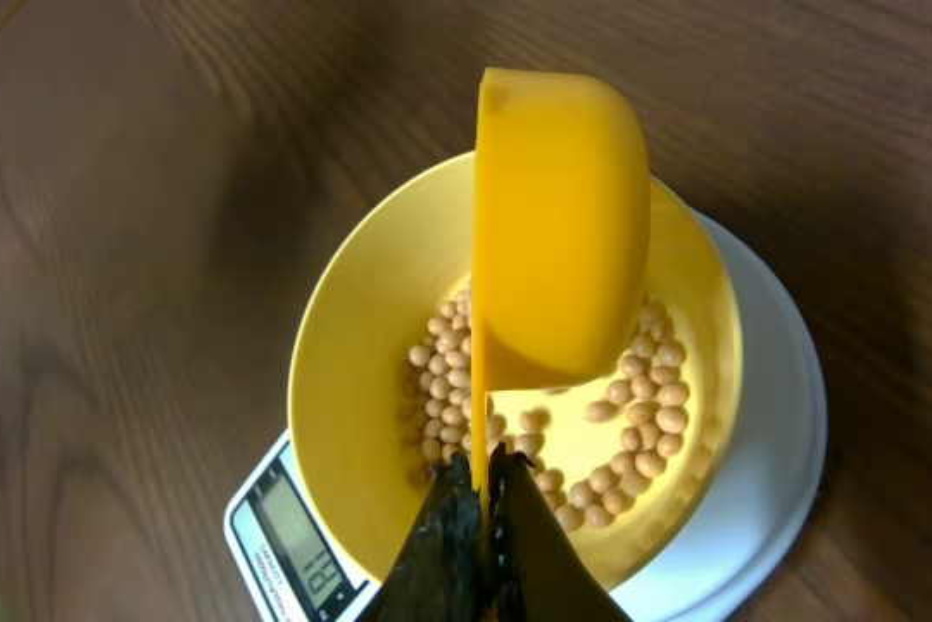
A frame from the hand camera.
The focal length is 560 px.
Across and up/down, how far is the bowl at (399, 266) from where the TCP is pointing?

22 mm left; 8 mm up

Across and up/down, how far is the bright yellow plastic scoop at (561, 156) from where the TCP is pointing?

16 mm right; 55 mm up

Across and up/down, how far is the scale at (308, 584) from where the TCP is pointing?

60 mm left; 112 mm down

how much further forward from the gripper tips to the scale

77 mm

